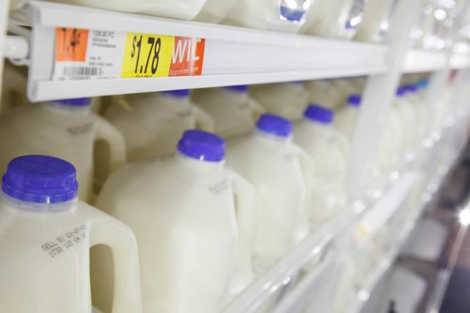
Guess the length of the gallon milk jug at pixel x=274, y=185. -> Roughly 21 cm.
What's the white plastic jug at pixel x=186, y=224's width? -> Roughly 14 cm.
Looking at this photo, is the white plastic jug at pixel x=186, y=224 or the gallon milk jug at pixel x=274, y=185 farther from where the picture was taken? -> The gallon milk jug.
